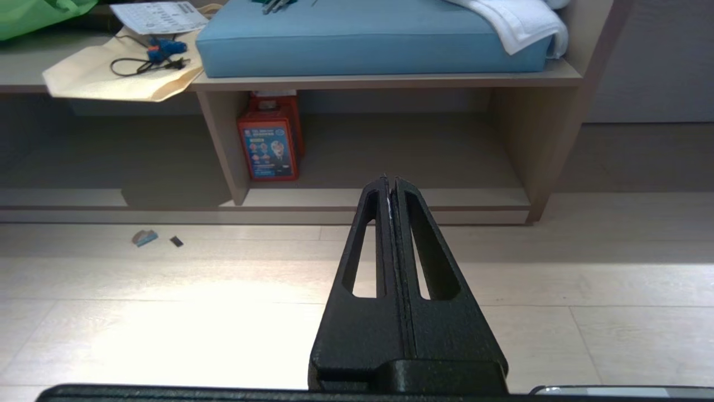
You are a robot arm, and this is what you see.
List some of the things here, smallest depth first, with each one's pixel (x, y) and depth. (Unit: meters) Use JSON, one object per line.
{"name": "blue cushion", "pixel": [327, 37], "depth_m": 0.708}
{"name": "beige paper envelope", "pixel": [86, 73], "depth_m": 0.765}
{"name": "blue device with black cable", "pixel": [159, 50], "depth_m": 0.815}
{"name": "red box", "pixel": [270, 151], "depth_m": 0.983}
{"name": "red box", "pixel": [288, 103], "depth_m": 1.002}

